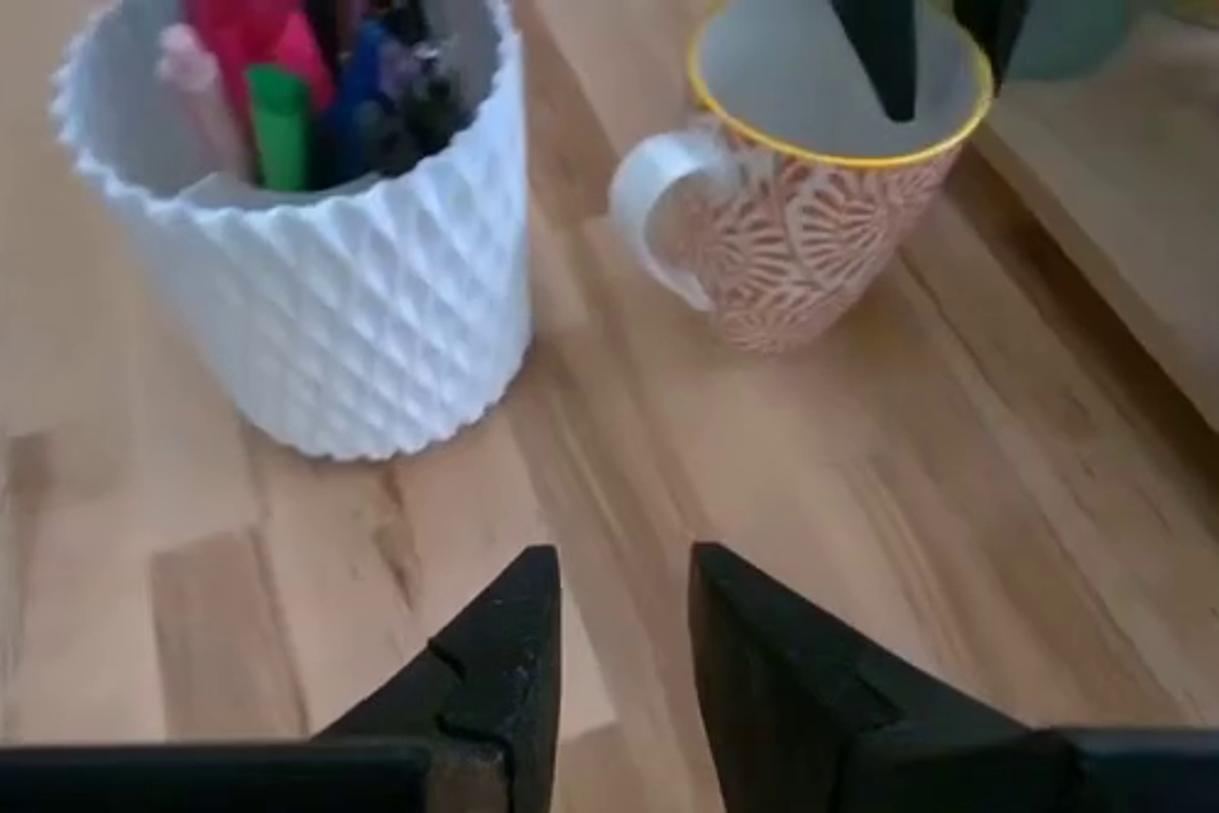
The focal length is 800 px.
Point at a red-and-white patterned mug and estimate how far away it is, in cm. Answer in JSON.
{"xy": [772, 197], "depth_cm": 22.4}
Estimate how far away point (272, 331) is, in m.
0.213
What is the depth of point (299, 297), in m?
0.200
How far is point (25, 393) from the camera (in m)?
0.300
